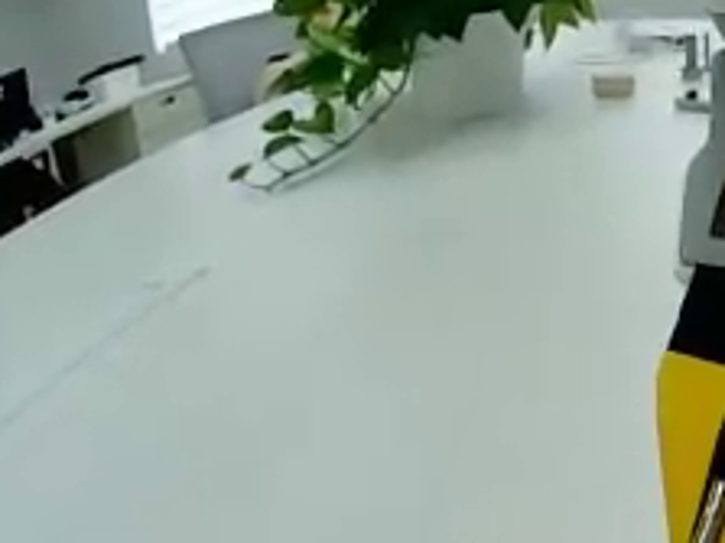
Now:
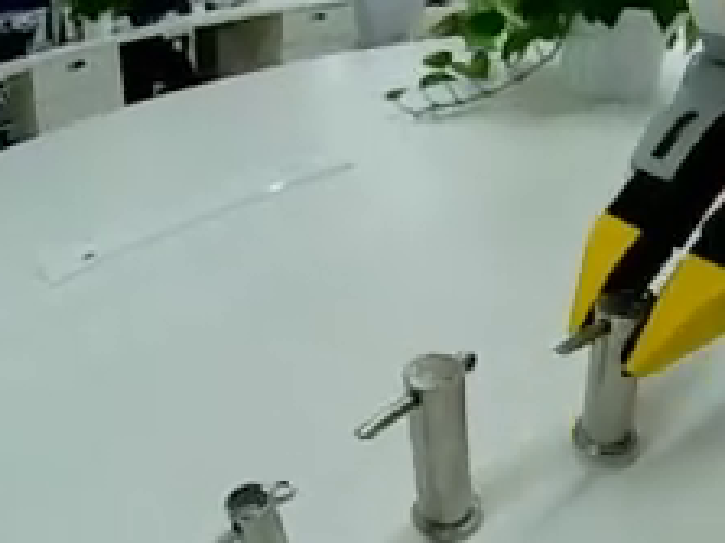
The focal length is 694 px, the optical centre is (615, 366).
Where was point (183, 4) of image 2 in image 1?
[34, 121]
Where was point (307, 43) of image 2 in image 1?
[163, 131]
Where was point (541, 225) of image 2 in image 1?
[430, 294]
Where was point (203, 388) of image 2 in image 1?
out of view
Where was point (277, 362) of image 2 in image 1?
out of view
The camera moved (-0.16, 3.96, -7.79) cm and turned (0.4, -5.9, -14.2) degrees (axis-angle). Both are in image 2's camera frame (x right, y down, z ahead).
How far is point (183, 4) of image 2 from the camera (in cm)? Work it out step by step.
In image 1: (34, 121)
Lens distortion: too large to triangulate
Depth by eye ~ 265.0 cm
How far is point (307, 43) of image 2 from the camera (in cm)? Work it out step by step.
In image 1: (163, 131)
Lens distortion: too large to triangulate
Depth by eye ~ 268.0 cm
